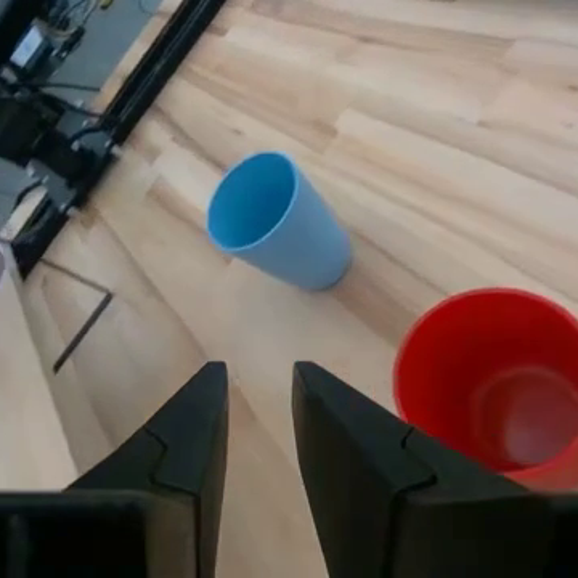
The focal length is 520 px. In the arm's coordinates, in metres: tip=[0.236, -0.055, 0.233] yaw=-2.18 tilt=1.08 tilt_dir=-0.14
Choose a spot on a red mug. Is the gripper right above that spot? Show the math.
Red mug: at (501, 390)
Going straight down, the gripper lands at: (540, 514)
Error right in the image ≈ 0.000 m
Error up in the image ≈ 0.066 m
Image right, in the arm's axes = (cos(yaw), sin(yaw)) = (cos(-2.18), sin(-2.18)) = (-0.572, -0.820)
Image up, in the arm's axes = (-sin(yaw), cos(yaw)) = (0.820, -0.572)
Move = error right × image right + error up × image up = 0.000 × (-0.572, -0.820) + 0.066 × (0.820, -0.572) = (0.054, -0.038) m
Goal = tip + move = (0.236, -0.055) + (0.054, -0.038) = (0.290, -0.093) m
Distance to move = √(0.054² + (-0.038)²) = 0.066 m
Lined up (within 0.02 m)? 0.066 ≥ 0.02, so no
